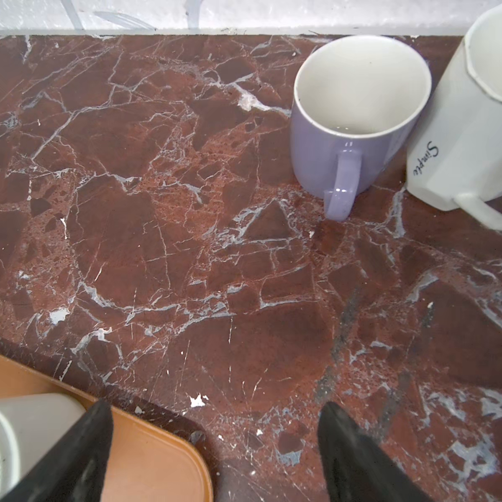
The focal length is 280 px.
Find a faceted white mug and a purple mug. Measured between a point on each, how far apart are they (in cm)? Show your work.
Faceted white mug: pixel (498, 117), depth ≈ 14.9 cm
Purple mug: pixel (358, 126), depth ≈ 26.3 cm
Difference in the image plane ≈ 4.6 cm
Depth difference = 26.3 - 14.9 = 11.4 cm
Straight-line distance = √(difference in the image plane² + depth difference²) = √(4.6² + 11.4²) = 12.3 cm
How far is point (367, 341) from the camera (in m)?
0.218
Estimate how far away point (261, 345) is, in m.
0.232
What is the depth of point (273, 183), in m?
0.280
